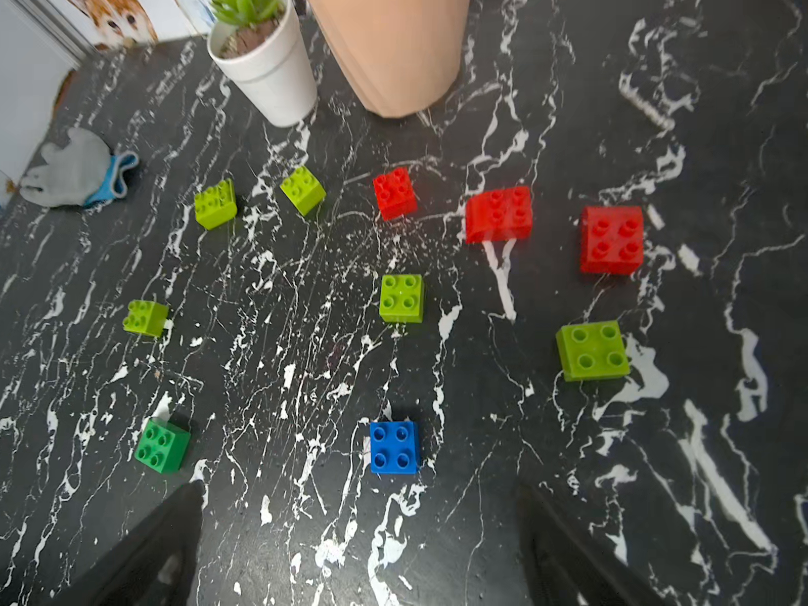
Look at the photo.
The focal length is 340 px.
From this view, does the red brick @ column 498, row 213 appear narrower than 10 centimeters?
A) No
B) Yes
B) Yes

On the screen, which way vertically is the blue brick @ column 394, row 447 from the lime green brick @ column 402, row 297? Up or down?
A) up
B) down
B) down

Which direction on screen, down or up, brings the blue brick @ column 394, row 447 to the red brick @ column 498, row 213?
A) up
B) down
A) up

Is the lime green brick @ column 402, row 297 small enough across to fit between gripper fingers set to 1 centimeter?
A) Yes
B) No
B) No

